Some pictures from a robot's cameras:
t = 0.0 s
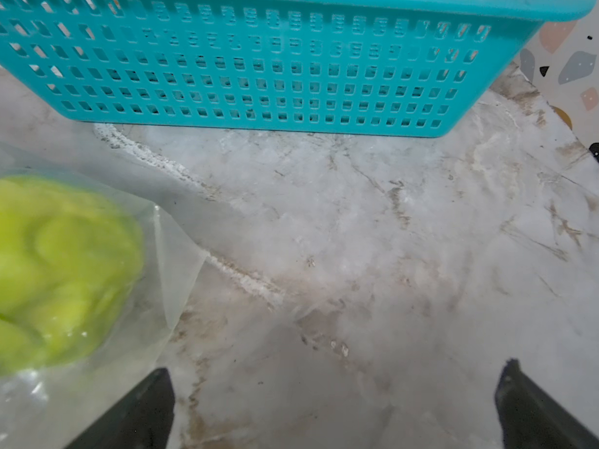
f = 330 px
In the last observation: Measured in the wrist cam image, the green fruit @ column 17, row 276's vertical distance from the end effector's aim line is 2cm up.
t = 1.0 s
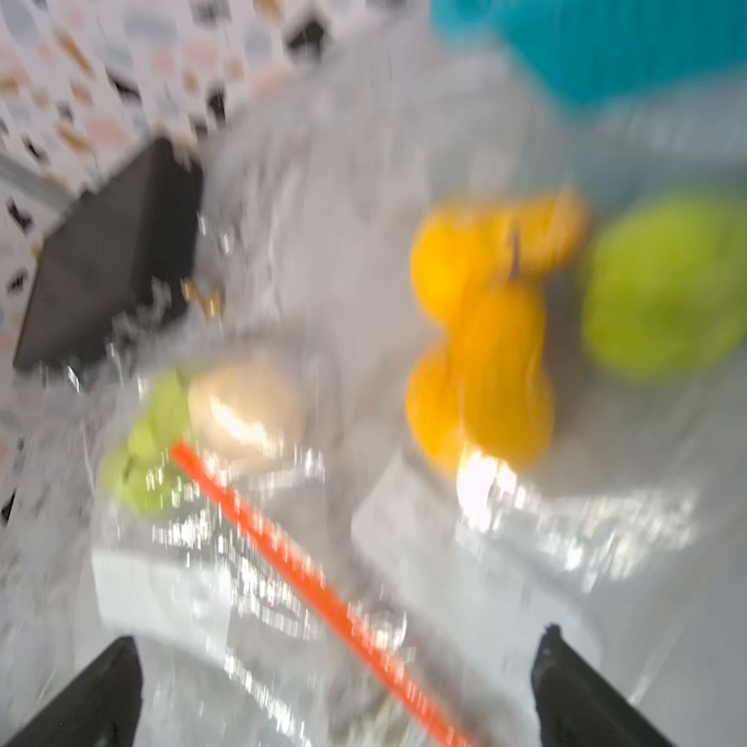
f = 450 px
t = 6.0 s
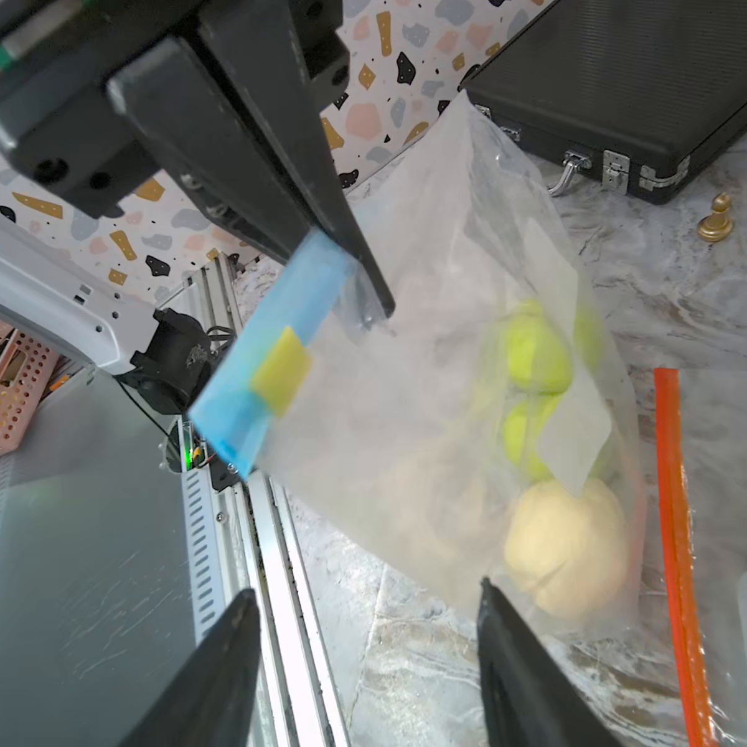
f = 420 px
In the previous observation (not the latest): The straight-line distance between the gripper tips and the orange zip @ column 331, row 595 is 18cm.
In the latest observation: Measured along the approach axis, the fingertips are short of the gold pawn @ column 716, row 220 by 32cm.
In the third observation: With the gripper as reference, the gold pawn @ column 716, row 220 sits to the right.
